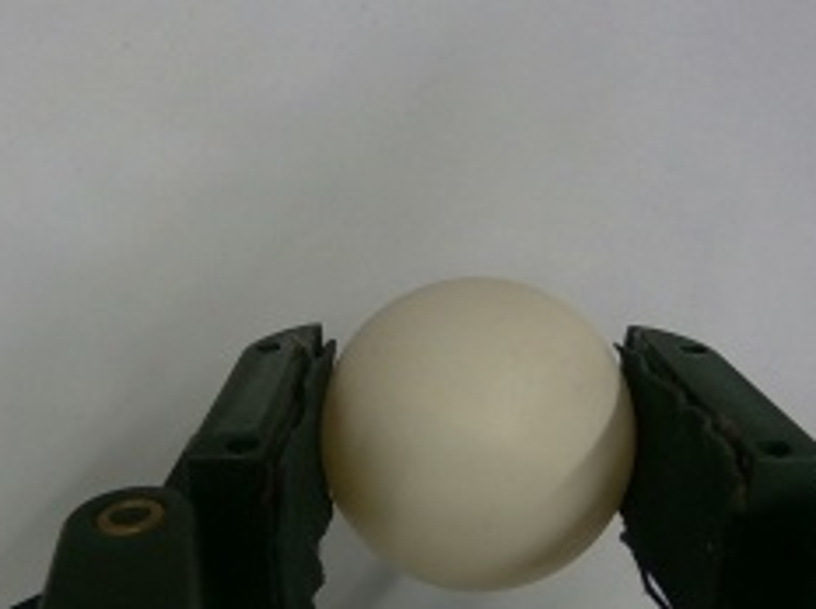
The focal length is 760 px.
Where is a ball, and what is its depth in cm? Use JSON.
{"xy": [478, 425], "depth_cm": 8.0}
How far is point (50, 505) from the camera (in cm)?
14.8
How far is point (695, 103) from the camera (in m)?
0.185
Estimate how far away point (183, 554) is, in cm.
6.7
